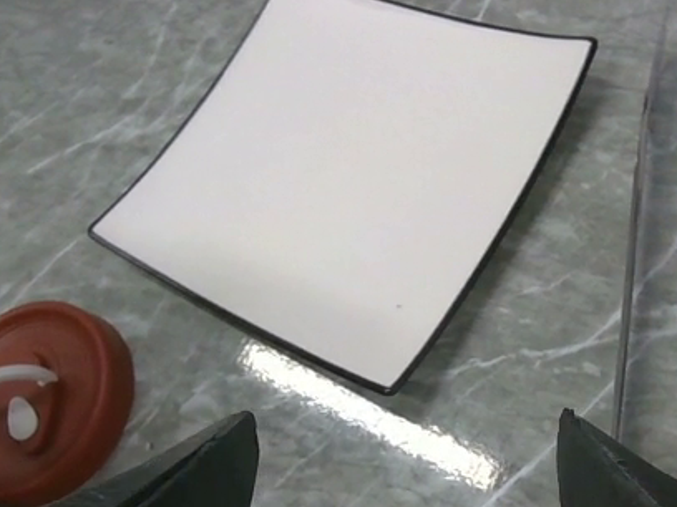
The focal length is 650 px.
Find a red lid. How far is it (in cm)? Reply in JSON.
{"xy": [83, 408], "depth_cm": 34.2}
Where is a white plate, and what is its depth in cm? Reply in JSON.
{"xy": [334, 196], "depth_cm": 35.4}
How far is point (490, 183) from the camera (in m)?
0.332
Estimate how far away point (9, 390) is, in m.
0.350
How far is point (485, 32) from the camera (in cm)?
36.1
